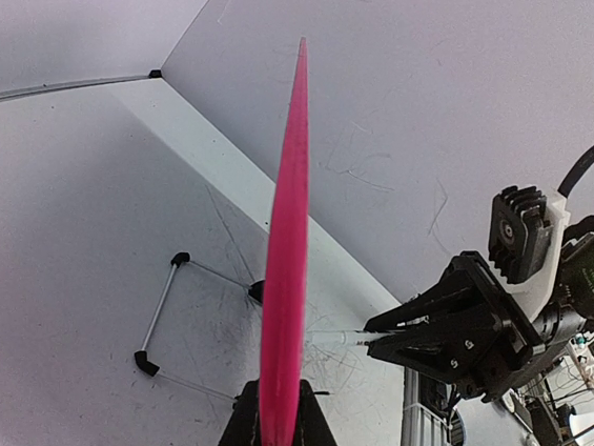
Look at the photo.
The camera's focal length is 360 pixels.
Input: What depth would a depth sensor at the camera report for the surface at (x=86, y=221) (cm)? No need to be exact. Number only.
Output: 33
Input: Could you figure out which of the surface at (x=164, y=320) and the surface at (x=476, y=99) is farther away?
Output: surface at (x=476, y=99)
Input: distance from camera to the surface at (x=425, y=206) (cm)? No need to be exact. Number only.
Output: 68
